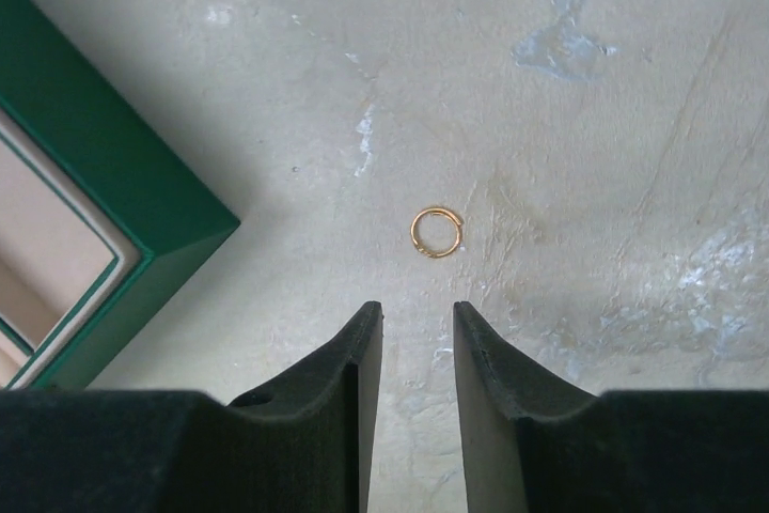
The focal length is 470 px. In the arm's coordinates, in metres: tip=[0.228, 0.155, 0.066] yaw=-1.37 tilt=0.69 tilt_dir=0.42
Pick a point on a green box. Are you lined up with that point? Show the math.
Green box: pixel (21, 61)
Going straight down, the gripper lands at: (442, 269)
Error right in the image: about -0.151 m
Error up in the image: about 0.084 m
Image right, in the arm's axes = (cos(yaw), sin(yaw)) = (cos(-1.37), sin(-1.37)) = (0.199, -0.980)
Image up, in the arm's axes = (-sin(yaw), cos(yaw)) = (0.980, 0.199)
Move = error right * image right + error up * image up = -0.151 * (0.199, -0.980) + 0.084 * (0.980, 0.199) = (0.052, 0.165) m
Target = tip + move = (0.228, 0.155) + (0.052, 0.165) = (0.280, 0.320) m
Distance to move = sqrt(0.052^2 + 0.165^2) = 0.173 m
Lined up (within 0.02 m)? 0.173 >= 0.02, so no
